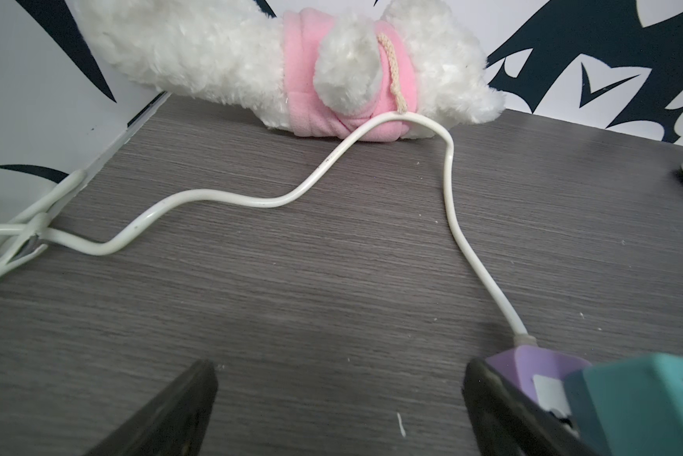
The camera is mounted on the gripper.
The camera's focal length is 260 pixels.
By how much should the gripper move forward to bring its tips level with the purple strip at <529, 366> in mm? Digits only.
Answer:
28
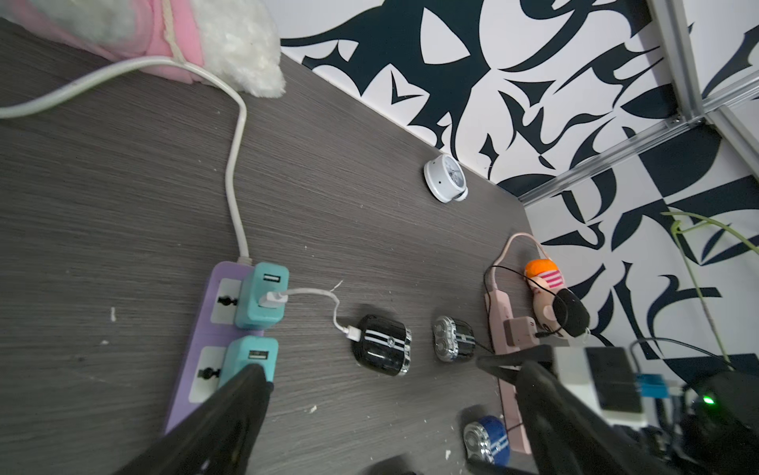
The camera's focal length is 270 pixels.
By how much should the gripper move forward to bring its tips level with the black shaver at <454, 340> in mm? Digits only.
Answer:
202
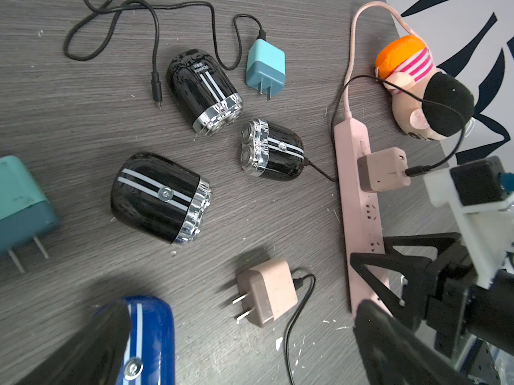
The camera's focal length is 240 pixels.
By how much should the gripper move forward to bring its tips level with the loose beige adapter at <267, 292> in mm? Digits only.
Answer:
76
